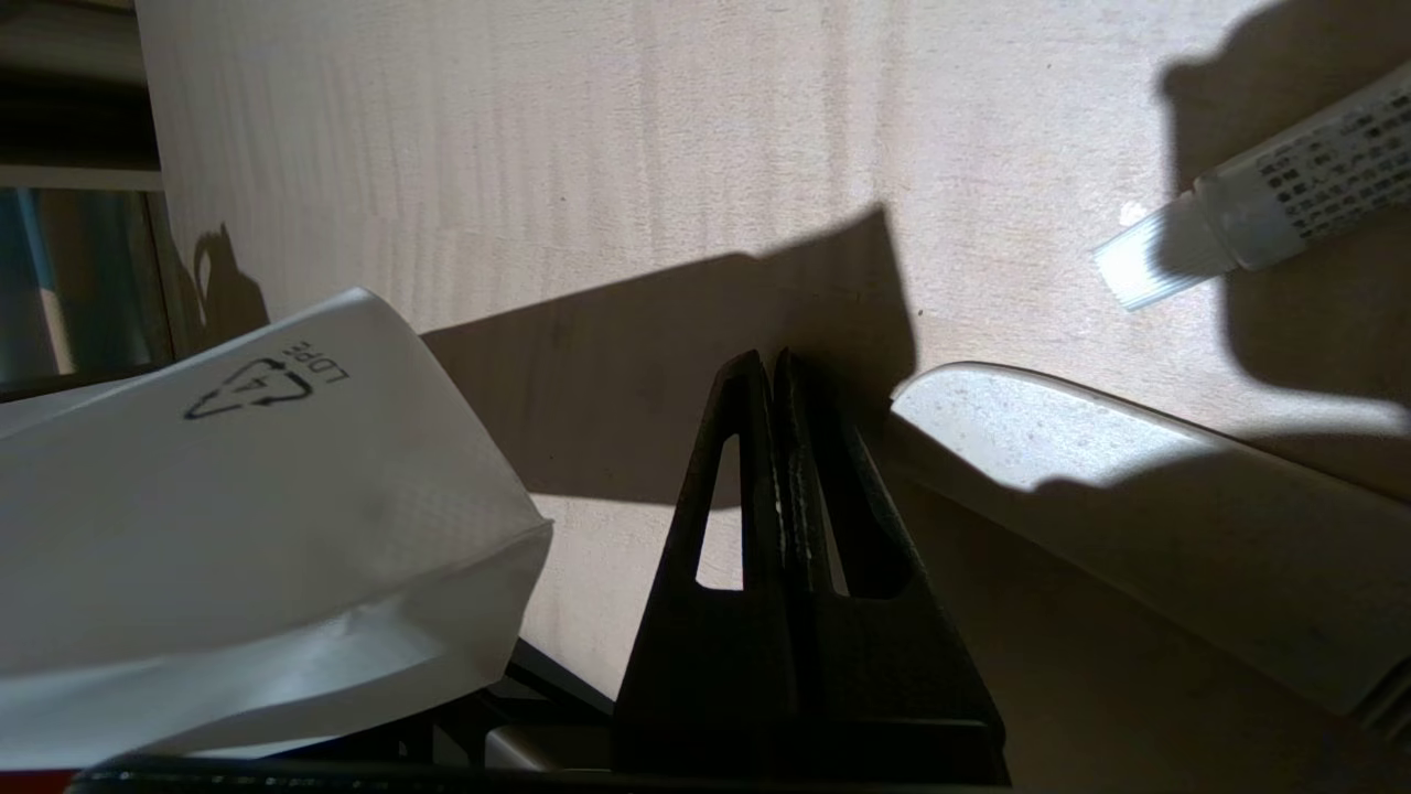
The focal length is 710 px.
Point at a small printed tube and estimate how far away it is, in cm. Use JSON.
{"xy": [1257, 210], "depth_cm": 7.1}
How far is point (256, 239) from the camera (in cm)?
26.1
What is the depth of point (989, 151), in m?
0.097
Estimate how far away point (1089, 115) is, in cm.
8.8
